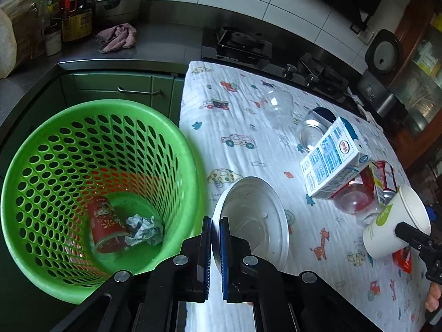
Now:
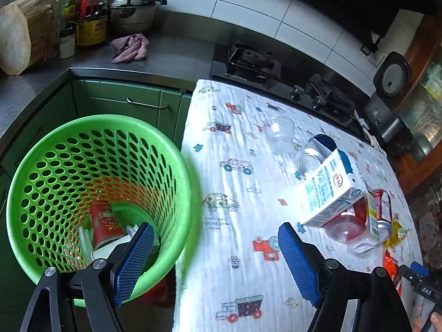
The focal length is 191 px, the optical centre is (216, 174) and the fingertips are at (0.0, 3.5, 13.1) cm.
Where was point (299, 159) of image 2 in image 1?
[300, 132]
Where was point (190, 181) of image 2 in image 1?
[192, 157]
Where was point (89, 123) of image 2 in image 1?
[82, 110]
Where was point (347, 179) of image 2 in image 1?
[354, 144]
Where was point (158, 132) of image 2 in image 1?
[154, 112]
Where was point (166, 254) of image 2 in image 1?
[174, 236]
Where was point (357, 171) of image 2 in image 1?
[362, 138]
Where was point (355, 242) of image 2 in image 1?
[364, 213]
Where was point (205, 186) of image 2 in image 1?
[208, 162]
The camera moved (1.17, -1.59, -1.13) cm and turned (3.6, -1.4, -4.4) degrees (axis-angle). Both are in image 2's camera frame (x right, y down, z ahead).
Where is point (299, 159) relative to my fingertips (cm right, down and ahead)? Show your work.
Same point in image 1: (300, 132)
Lens distortion: small
With the camera's turn undone = (300, 132) rotated by (-3.6, 1.4, 4.4) degrees = (307, 151)
Disparity in x = 307 - 299 = 8 px, too small to triangulate
Estimated depth ≈ 30.2 cm
Right of the camera ≈ 14.1 cm
Down from the camera ≈ -2.5 cm
Offset = (right, down, depth) - fingertips = (14.1, -2.5, 30.2) - (0.0, 3.5, 13.1) = (14.1, -6.0, 17.1) cm
Between the fingers? no
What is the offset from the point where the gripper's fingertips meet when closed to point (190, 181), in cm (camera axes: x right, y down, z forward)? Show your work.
Same point in image 1: (192, 157)
Lens distortion: small
With the camera's turn undone = (192, 157) rotated by (-3.6, 1.4, 4.4) degrees = (198, 167)
Disparity in y = 167 - 181 = -14 px
Pixels from centre = 167 - 174 = -7 px
Depth = (focal length × move down - pixels from centre × move ahead) / disparity = (191 × (-1.59) - (-7) × (-1.13)) / (-14) = (-303.69 - 7.91) / (-14) = -311.6 / (-14) = 22.3 cm
Right of the camera = (x - centre x) × depth / focal length = (190 - 216) × 22.3 / 191 = -3.0 cm
Down from the camera = (y - centre y) × depth / focal length = (181 - 174) × 22.3 / 191 = 0.8 cm
Offset = (right, down, depth) - fingertips = (-3.0, 0.8, 22.3) - (0.0, 3.5, 13.1) = (-3.0, -2.7, 9.2) cm
Between the fingers? no
